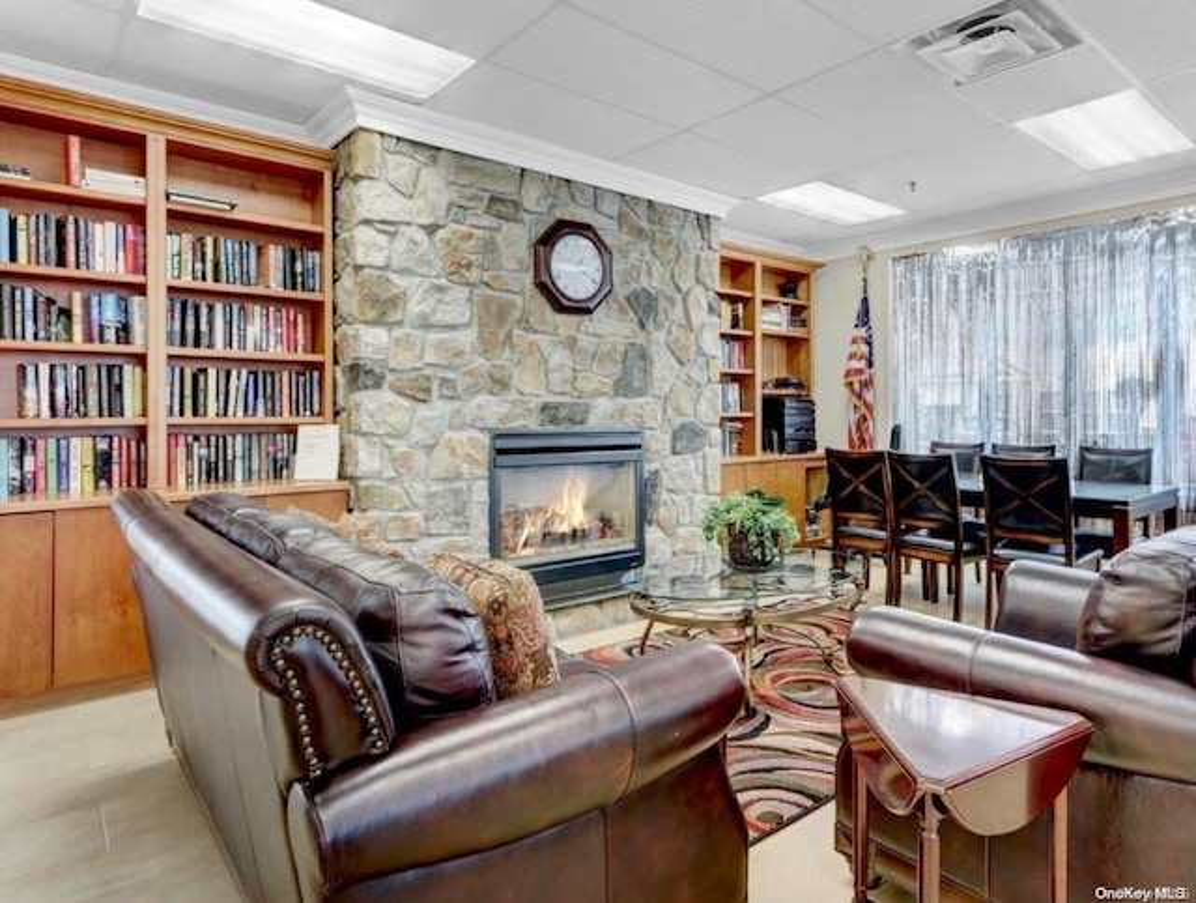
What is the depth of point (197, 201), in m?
3.500
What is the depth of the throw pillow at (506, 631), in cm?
147.2
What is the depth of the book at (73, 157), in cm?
324.6
